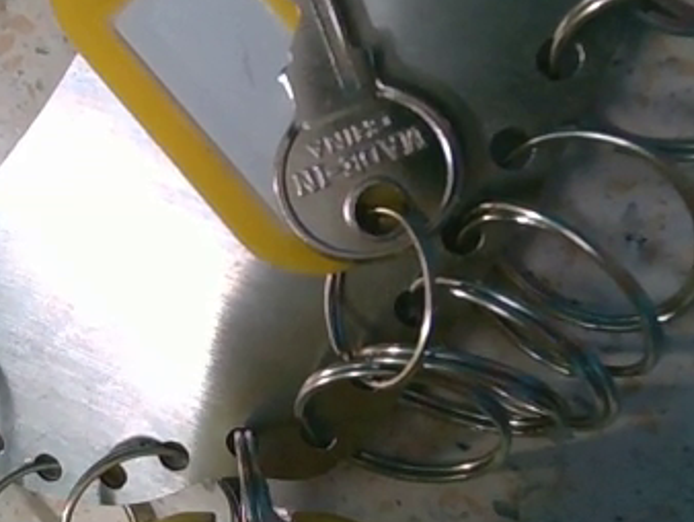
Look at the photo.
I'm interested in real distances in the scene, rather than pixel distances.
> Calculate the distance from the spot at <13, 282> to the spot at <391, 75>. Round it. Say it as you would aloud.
five centimetres
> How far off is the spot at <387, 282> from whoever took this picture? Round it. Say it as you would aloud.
nine centimetres
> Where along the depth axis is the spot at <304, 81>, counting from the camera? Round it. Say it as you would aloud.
eight centimetres
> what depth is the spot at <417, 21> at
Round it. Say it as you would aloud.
eight centimetres
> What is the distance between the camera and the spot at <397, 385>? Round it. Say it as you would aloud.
nine centimetres
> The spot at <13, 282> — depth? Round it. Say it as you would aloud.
ten centimetres
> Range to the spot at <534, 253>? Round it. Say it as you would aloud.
nine centimetres
